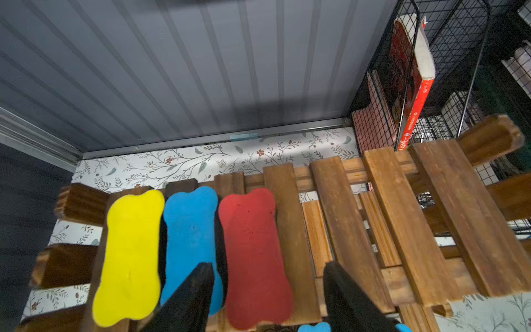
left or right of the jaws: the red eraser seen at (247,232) Left.
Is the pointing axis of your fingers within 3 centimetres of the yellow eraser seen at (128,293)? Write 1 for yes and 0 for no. 0
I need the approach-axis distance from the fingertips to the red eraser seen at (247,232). Roughly 21 millimetres.
